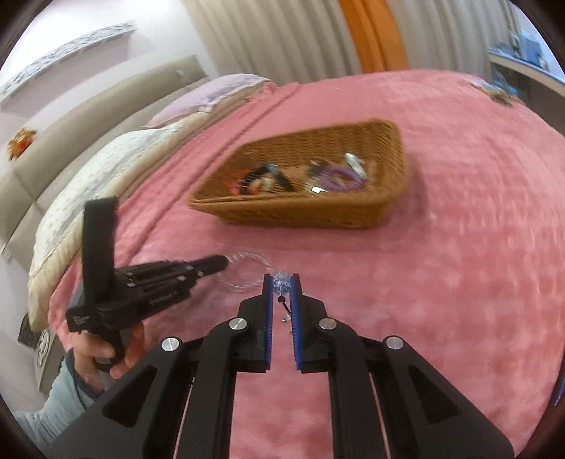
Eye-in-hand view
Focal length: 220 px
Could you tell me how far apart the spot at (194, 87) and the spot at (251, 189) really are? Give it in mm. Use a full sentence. distance from the spot at (194, 87) to the spot at (251, 189) is roughly 1589 mm
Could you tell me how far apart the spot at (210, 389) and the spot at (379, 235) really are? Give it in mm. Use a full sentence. distance from the spot at (210, 389) to the spot at (379, 235) is roughly 203 mm
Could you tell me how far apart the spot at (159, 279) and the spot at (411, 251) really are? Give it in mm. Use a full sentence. distance from the spot at (159, 279) to the spot at (411, 251) is roughly 229 mm
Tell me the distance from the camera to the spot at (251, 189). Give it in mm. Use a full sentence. From where the picture was taken, the spot at (251, 189) is about 294 mm away.
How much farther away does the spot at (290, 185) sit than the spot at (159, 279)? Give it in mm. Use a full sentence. The depth gap between the spot at (159, 279) and the farther spot at (290, 185) is 99 mm.
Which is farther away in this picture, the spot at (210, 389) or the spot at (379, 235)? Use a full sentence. Between the spot at (210, 389) and the spot at (379, 235), the more distant from the lens is the spot at (379, 235).
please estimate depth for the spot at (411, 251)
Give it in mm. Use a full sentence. Along the camera's viewing axis, the spot at (411, 251) is 179 mm out.
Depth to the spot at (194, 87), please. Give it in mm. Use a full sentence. The camera sees the spot at (194, 87) at a depth of 1320 mm.
